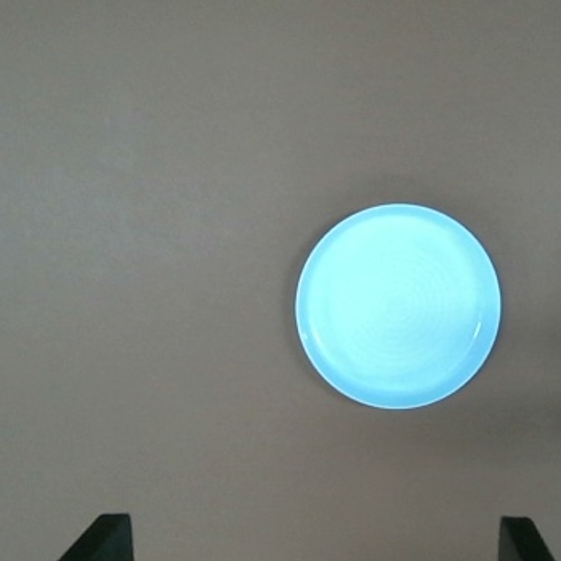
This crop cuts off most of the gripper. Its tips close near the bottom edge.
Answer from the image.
gripper has to go left to reach the blue plate near [398, 294]? Yes or no? -> no
how far forward must the claw go to be level with the blue plate near [398, 294]
(in metres) No need to be exact. -> 0.42 m
Per the end effector's camera, does it need to go up or down to point at the blue plate near [398, 294]? -> up
